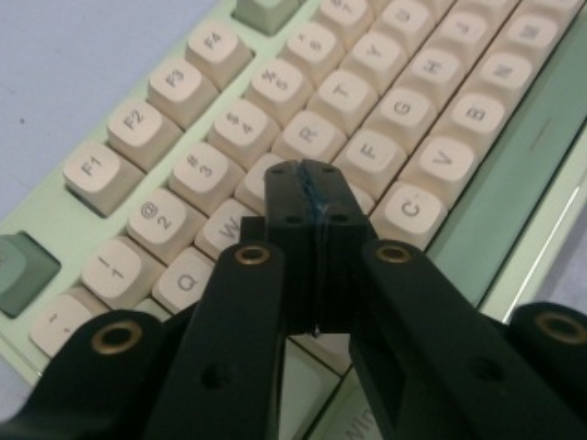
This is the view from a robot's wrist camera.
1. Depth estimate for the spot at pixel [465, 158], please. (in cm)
11.5 cm
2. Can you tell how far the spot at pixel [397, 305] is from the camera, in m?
0.065 m
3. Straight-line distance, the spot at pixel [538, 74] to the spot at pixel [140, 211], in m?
0.134 m
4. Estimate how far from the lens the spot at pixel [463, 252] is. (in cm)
10.7 cm
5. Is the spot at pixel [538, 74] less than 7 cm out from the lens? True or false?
false
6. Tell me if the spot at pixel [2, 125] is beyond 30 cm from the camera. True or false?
false
